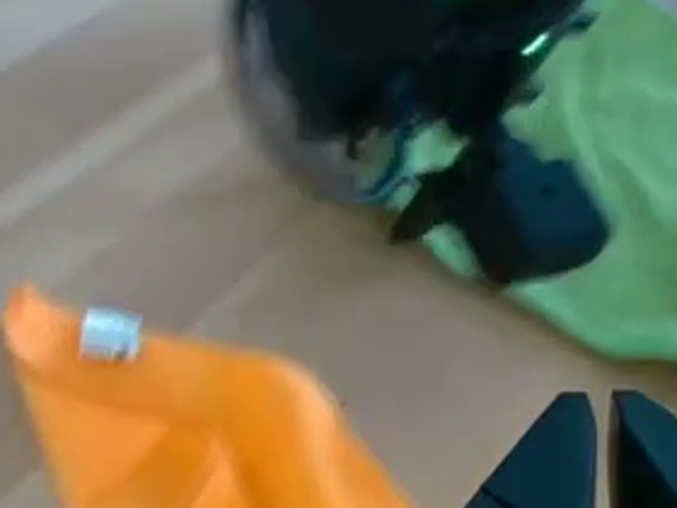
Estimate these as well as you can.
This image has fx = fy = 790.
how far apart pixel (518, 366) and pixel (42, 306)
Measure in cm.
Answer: It's about 21 centimetres.
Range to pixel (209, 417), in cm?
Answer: 33 centimetres or so.
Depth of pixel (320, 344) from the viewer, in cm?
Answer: Around 37 centimetres.
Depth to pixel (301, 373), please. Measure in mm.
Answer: Looks like 345 millimetres.
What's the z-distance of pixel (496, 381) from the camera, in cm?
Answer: The depth is 38 centimetres.
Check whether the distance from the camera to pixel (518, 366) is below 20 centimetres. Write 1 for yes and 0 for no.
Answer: 0
